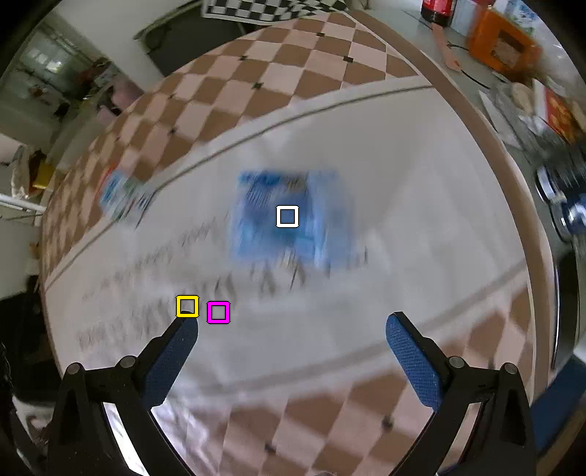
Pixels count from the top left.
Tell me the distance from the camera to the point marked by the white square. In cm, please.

17.2

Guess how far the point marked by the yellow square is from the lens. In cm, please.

19.7

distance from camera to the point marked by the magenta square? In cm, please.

19.1

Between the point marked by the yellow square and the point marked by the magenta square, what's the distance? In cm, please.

3.5

